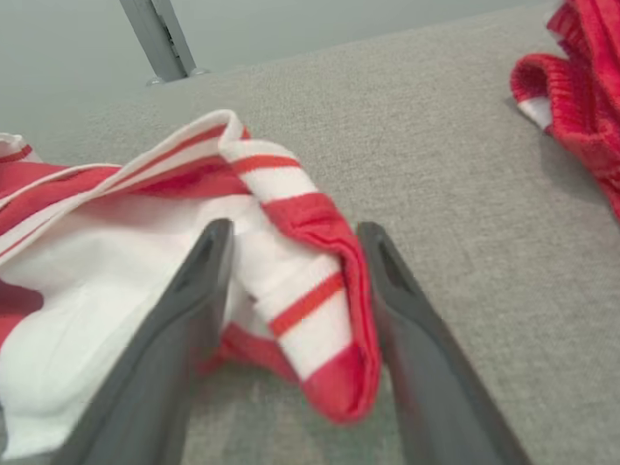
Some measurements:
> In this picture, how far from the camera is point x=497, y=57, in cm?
23.5 centimeters
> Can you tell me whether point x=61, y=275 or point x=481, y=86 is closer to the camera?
point x=61, y=275
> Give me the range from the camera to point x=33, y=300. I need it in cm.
13.4 centimeters
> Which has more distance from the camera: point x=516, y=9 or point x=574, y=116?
point x=516, y=9
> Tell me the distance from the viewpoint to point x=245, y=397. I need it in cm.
12.6 centimeters
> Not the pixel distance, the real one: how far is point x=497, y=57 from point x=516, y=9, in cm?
9.5 centimeters
